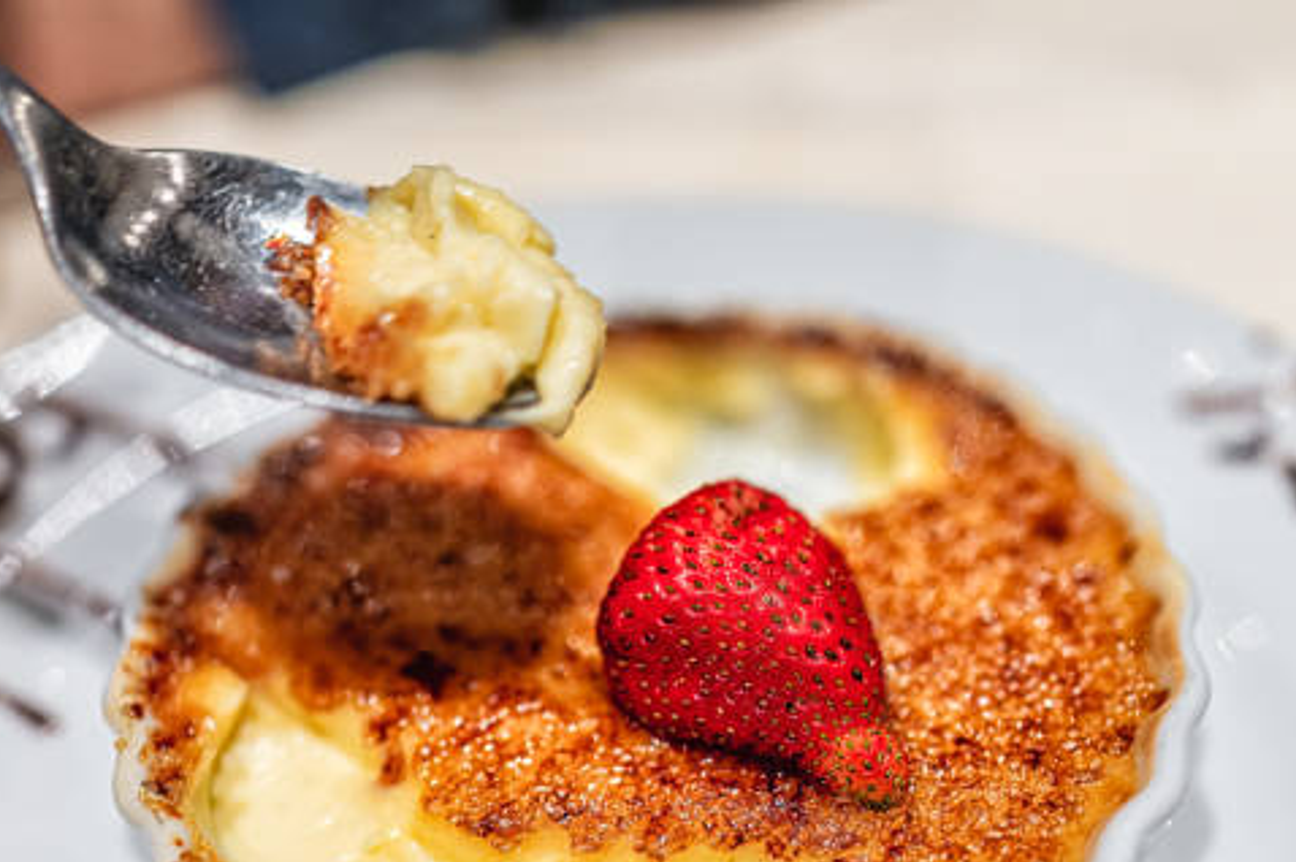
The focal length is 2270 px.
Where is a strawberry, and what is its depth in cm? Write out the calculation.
Location: (752, 641)
Edge pixels: (641, 532), (901, 792)
Apparent size = sqrt((901 - 641)^2 + (792 - 532)^2) = 368 px
Real size ≈ 3.6 cm
Distance = focal length * real size / apparent size = 2270 * 3.6 / 368 = 22.2 cm
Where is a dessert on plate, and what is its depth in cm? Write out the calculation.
Location: (516, 765)
Edge pixels: (117, 773), (1175, 627)
Apparent size = sqrt((1175 - 117)^2 + (773 - 627)^2) = 1068 px
Real size ≈ 11.2 cm
Distance = focal length * real size / apparent size = 2270 * 11.2 / 1068 = 23.8 cm
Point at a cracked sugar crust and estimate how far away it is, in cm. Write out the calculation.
Location: (521, 668)
Edge pixels: (147, 603), (1172, 676)
Apparent size = sqrt((1172 - 147)^2 + (676 - 603)^2) = 1028 px
Real size ≈ 11.0 cm
Distance = focal length * real size / apparent size = 2270 * 11.0 / 1028 = 24.3 cm
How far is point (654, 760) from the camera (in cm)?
23.2
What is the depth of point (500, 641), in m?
0.244
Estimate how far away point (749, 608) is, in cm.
21.8
